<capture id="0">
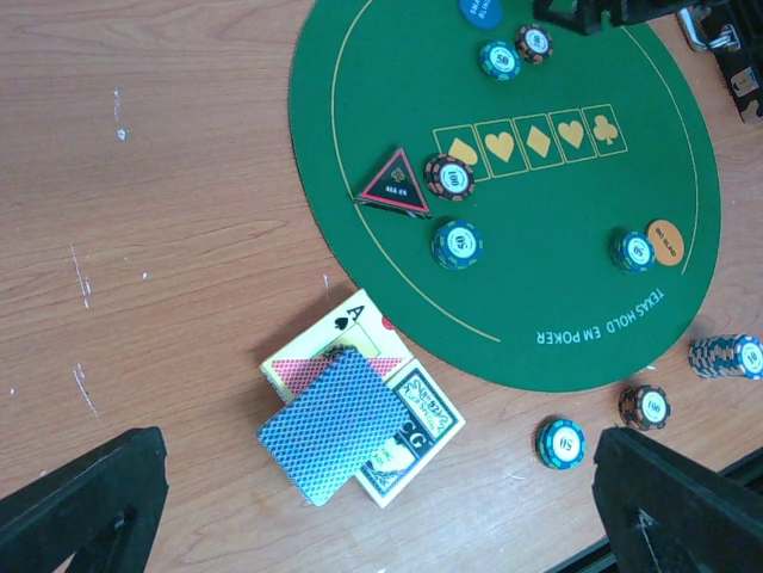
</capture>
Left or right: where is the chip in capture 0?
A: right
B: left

A: right

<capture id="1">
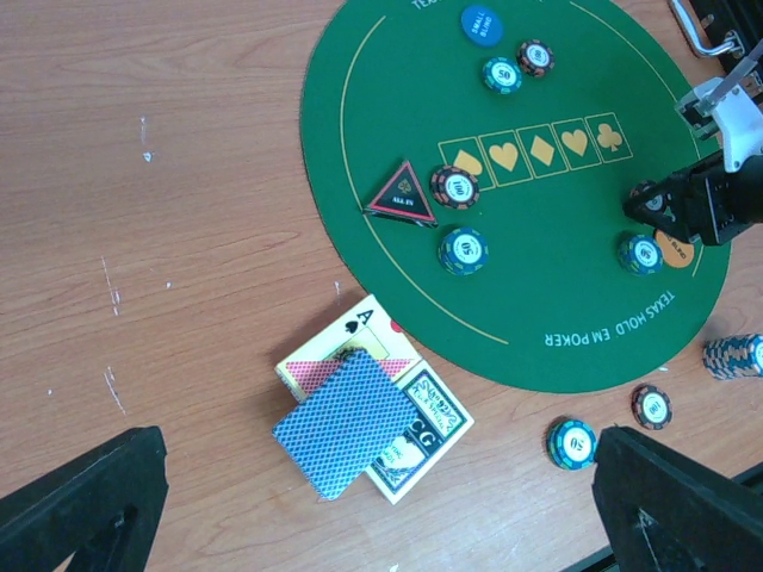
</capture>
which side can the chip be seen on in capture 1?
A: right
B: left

A: right

